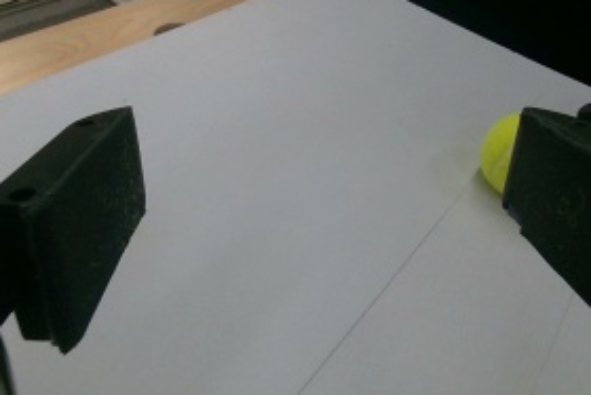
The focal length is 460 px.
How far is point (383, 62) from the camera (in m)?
0.45
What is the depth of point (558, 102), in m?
0.45
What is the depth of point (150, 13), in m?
0.49
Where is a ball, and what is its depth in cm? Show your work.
Location: (497, 146)
Edges: (489, 185), (504, 117)
Apparent size = sqrt((504 - 489)**2 + (185 - 117)**2) = 70 px
Physical size ~ 4.9 cm
Depth = focal length * physical size / apparent size = 460 * 4.9 / 70 = 32.2 cm
